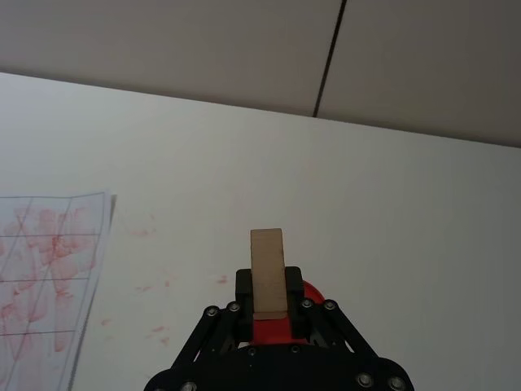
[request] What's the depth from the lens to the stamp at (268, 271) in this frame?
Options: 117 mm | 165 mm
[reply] 165 mm
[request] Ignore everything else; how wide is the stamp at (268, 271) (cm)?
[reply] 1.7 cm.
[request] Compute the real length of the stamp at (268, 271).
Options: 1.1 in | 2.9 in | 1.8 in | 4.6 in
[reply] 1.8 in
